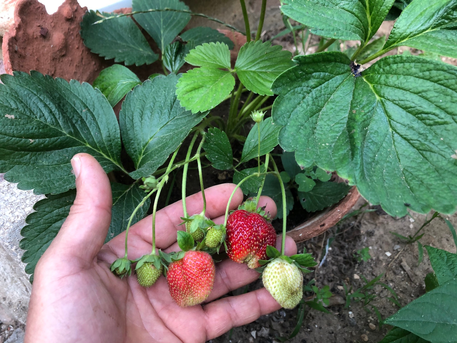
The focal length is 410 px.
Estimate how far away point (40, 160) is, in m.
0.270
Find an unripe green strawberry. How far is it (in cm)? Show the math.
Location: (283, 282)
Edges: (272, 260), (295, 306)
Span in pixels = √((295 - 272)² + (306 - 260)²) = 51 px
Real span ≈ 3.0 cm
Distance from the camera = focal length × real span / span in pixels = 410 × 3.0 / 51 = 24.1 cm
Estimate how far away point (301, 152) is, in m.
0.227
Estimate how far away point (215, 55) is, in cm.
27.9
